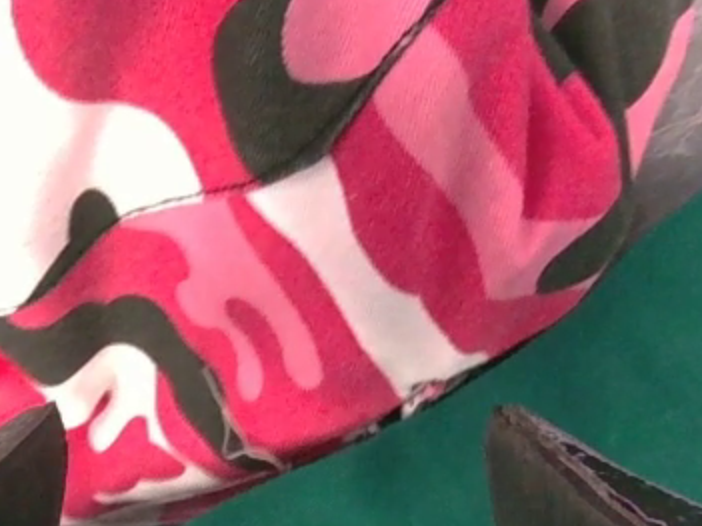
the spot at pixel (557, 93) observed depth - 14.7 centimeters
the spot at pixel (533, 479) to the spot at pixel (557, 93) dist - 6.4 centimeters
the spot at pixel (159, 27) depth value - 12.7 centimeters
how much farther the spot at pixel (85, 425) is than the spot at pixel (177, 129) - 5.9 centimeters
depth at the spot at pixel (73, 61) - 12.7 centimeters
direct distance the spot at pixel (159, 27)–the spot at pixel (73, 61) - 1.4 centimeters
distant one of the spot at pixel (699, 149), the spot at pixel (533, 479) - The spot at pixel (699, 149)
